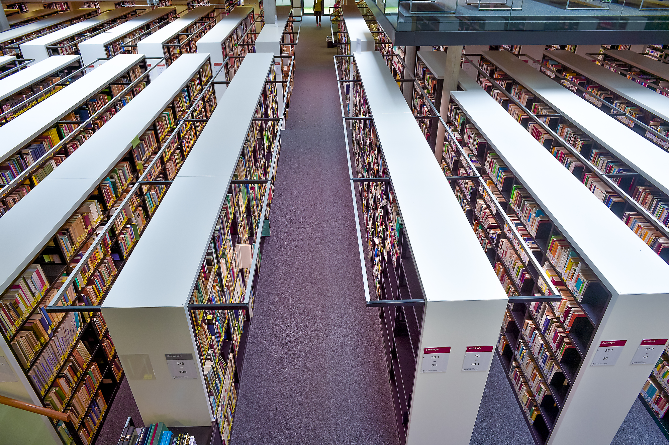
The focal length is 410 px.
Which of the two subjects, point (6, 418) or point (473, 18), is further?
point (473, 18)

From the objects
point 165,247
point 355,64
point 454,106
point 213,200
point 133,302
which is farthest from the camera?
point 355,64

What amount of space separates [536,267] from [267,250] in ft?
12.6

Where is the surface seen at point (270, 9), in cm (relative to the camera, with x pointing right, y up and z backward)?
(-161, 533, -1033)

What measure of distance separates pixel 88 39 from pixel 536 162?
9.07 metres

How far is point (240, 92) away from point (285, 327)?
329 cm

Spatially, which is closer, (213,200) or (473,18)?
(213,200)

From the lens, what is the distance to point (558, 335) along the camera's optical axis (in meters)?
3.19

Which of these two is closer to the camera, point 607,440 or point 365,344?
point 607,440

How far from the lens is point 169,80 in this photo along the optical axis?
6207 millimetres

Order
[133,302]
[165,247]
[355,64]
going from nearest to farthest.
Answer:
[133,302]
[165,247]
[355,64]

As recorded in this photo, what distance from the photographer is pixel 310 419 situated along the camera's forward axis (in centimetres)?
374

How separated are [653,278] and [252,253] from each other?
318 centimetres

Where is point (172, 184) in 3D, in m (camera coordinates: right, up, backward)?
(-1.43, 0.33, -3.65)

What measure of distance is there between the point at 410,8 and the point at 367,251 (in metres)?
3.20

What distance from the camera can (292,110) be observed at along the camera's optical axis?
1050 cm

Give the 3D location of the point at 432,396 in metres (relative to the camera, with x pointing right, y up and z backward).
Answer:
(0.66, -1.18, -2.80)

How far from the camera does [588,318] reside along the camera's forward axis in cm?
287

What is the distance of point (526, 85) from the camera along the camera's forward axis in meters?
5.46

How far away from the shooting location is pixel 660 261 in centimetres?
267

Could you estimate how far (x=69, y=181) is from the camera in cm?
361

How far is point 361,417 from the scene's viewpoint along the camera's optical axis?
3.76 meters

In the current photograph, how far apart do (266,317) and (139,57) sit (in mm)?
5401
